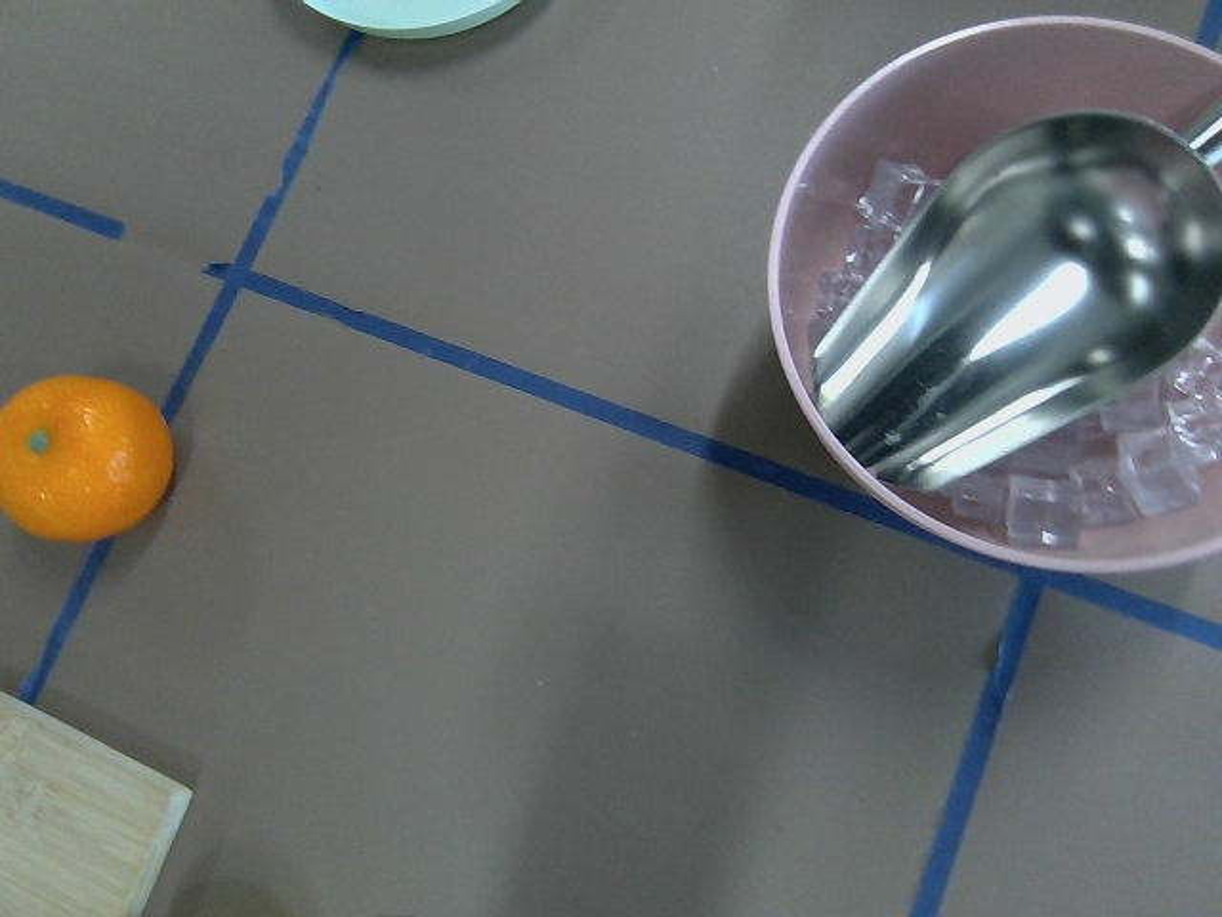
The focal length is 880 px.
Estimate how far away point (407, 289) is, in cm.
43.9
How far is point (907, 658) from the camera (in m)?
0.377
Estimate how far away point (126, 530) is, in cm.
43.1
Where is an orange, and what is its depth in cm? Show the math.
Pixel: (86, 444)
Opposite edges: (86, 377), (86, 539)
Apparent size = 539 - 377 = 162 px
True size: about 7.4 cm
Distance = focal length * true size / apparent size = 880 * 7.4 / 162 = 40.2 cm
